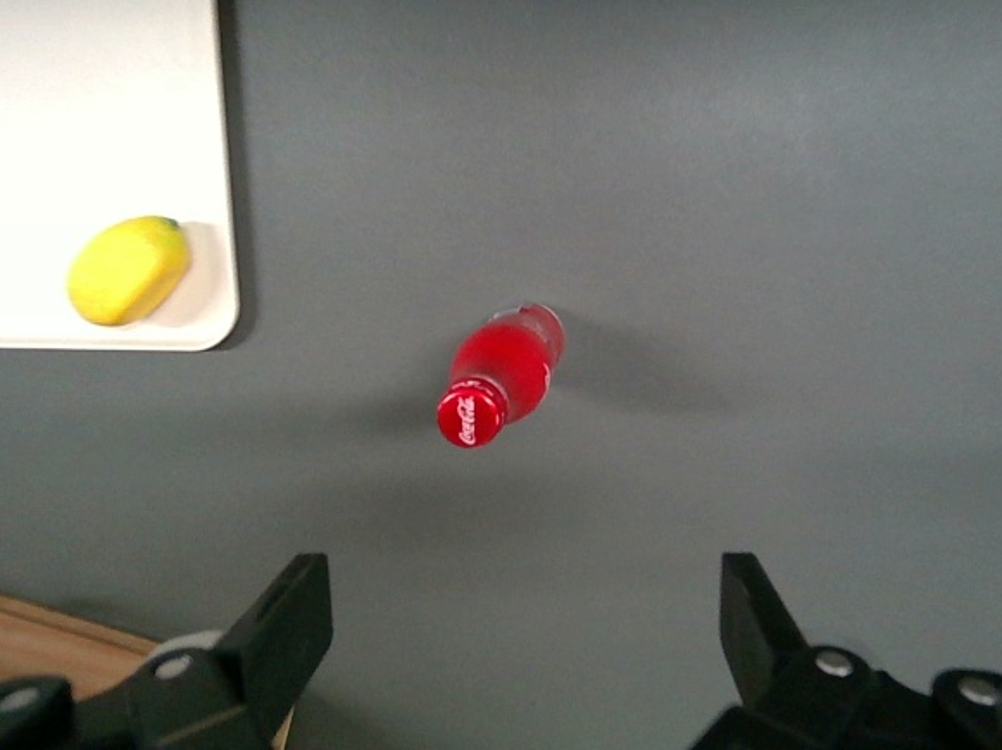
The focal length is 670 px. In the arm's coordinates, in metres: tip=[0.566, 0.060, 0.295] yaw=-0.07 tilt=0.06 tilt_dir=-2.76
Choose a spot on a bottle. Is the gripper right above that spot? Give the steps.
Bottle: at (501, 375)
Where the gripper would land: (570, 347)
Offset right in the picture ≈ -0.025 m
Offset up in the picture ≈ 0.014 m, after correcting for the viewing angle (in raw pixels, the point is below the landing spot)
Picture right, in the arm's axes = (cos(yaw), sin(yaw)) = (cos(-0.07), sin(-0.07)) = (0.998, -0.070)
Picture up, in the arm's axes = (-sin(yaw), cos(yaw)) = (0.070, 0.998)
Move = offset right × picture right + offset up × picture up = -0.025 × (0.998, -0.070) + 0.014 × (0.070, 0.998) = (-0.024, 0.016) m
Target = tip + move = (0.566, 0.060) + (-0.024, 0.016) = (0.542, 0.076) m
Distance to move = √((-0.024)² + 0.016²) = 0.029 m
Lined up (within 0.02 m)? 0.029 ≥ 0.02, so no
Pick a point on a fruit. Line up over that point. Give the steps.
Fruit: at (135, 259)
Where the gripper would land: (570, 347)
Offset right in the picture ≈ -0.270 m
Offset up in the picture ≈ 0.067 m
Picture right, in the arm's axes = (cos(yaw), sin(yaw)) = (cos(-0.07), sin(-0.07)) = (0.998, -0.070)
Picture up, in the arm's axes = (-sin(yaw), cos(yaw)) = (0.070, 0.998)
Move = offset right × picture right + offset up × picture up = -0.270 × (0.998, -0.070) + 0.067 × (0.070, 0.998) = (-0.265, 0.086) m
Target = tip + move = (0.566, 0.060) + (-0.265, 0.086) = (0.301, 0.146) m
Distance to move = √((-0.265)² + 0.086²) = 0.279 m
Lined up already (within 0.02 m)? 0.279 ≥ 0.02, so no
